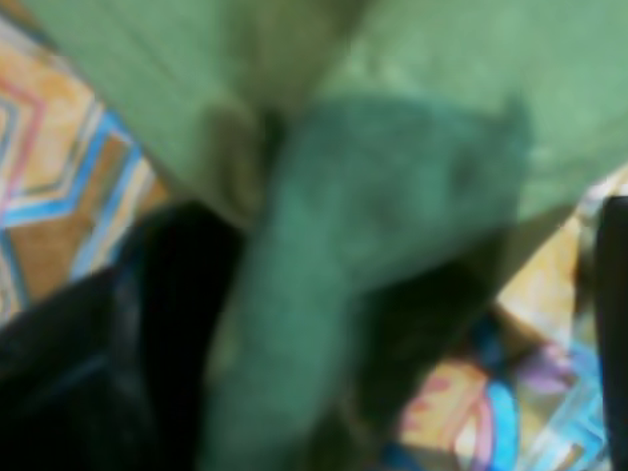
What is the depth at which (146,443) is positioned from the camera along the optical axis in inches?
3.41

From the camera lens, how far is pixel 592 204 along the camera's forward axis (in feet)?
0.362

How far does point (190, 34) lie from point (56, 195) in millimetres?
46

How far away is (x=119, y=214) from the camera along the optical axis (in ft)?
0.458

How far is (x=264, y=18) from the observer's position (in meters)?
0.111

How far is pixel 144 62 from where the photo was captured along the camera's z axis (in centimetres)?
11.6

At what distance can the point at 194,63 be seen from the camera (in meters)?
0.114

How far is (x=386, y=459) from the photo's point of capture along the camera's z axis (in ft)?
0.454

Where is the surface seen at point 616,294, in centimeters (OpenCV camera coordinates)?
(4.1, 0.8, 9.2)

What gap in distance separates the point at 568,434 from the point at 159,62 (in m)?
0.095

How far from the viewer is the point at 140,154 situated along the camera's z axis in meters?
0.136

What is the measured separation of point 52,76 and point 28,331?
65mm

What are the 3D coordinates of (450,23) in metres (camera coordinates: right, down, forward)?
(0.018, -0.028, 0.096)

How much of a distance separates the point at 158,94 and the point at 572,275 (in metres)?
0.073

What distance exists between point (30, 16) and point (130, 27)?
2.8 centimetres

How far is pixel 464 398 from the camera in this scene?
5.18 inches

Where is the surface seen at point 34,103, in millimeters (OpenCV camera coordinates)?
(-47, -22, 138)

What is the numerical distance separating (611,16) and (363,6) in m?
0.035
